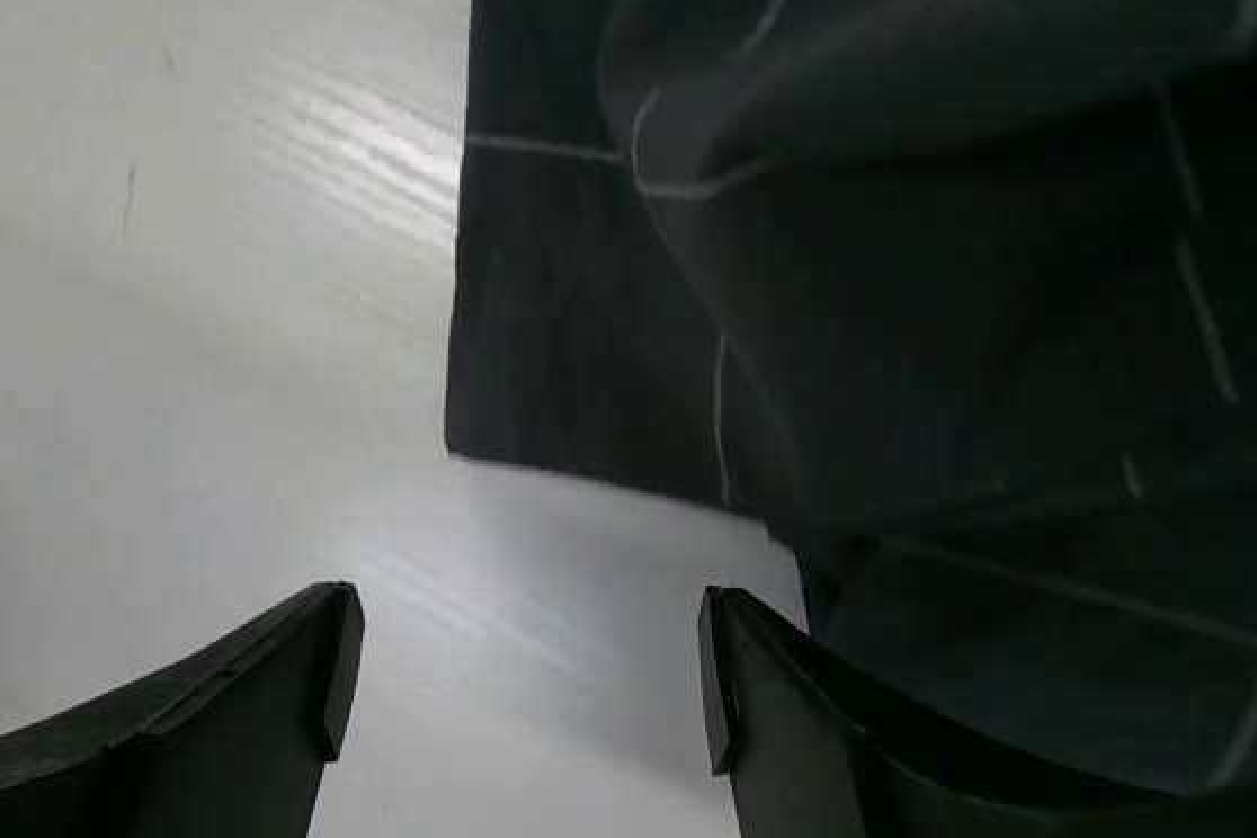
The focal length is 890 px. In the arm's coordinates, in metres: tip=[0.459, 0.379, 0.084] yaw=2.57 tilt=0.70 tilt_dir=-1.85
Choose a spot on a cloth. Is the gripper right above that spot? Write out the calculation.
Cloth: pixel (859, 255)
Where the gripper would land: (597, 524)
Offset right in the picture ≈ 0.051 m
Offset up in the picture ≈ 0.058 m
Picture right, in the arm's axes = (cos(yaw), sin(yaw)) = (cos(2.57), sin(2.57)) = (-0.841, 0.541)
Picture up, in the arm's axes = (-sin(yaw), cos(yaw)) = (-0.541, -0.841)
Move = offset right × picture right + offset up × picture up = 0.051 × (-0.841, 0.541) + 0.058 × (-0.541, -0.841) = (-0.074, -0.021) m
New position = tip + move = (0.459, 0.379) + (-0.074, -0.021) = (0.385, 0.358) m
Distance to move = √((-0.074)² + (-0.021)²) = 0.077 m
Lined up (within 0.02 m)? 0.077 ≥ 0.02, so no
